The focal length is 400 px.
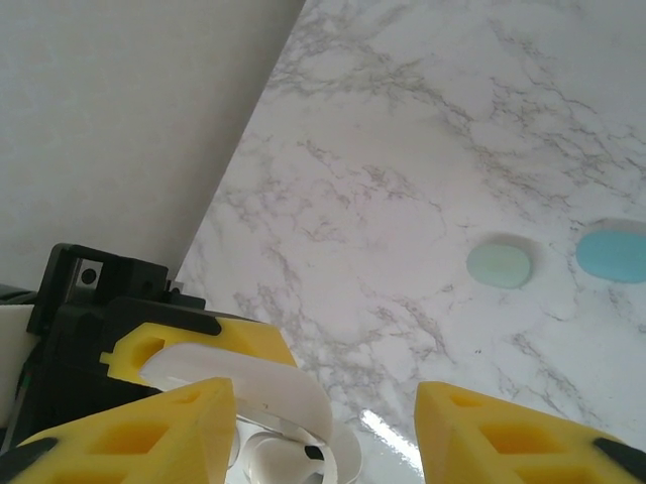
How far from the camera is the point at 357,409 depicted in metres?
0.462

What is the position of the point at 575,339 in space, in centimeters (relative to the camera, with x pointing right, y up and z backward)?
(22.7, -8.5, -35.5)

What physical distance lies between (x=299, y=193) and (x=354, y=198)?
102mm

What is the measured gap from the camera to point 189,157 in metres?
0.734

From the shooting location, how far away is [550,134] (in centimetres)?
40.8

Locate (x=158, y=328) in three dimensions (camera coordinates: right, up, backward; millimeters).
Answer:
(-53, -27, -129)

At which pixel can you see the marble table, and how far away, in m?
(434,141), 0.487 m

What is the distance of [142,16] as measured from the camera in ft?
1.943

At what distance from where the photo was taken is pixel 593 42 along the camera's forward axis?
406 mm

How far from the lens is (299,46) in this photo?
685mm

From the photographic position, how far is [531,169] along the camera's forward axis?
412 millimetres

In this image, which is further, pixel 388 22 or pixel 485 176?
pixel 388 22

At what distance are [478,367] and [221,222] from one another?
476 millimetres

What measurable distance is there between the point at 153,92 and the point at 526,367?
65.2 centimetres

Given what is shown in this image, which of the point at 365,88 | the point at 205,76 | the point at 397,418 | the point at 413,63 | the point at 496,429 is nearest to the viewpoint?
the point at 496,429

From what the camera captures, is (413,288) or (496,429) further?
(413,288)

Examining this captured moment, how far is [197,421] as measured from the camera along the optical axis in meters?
0.070

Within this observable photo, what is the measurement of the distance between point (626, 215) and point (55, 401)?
43.2cm
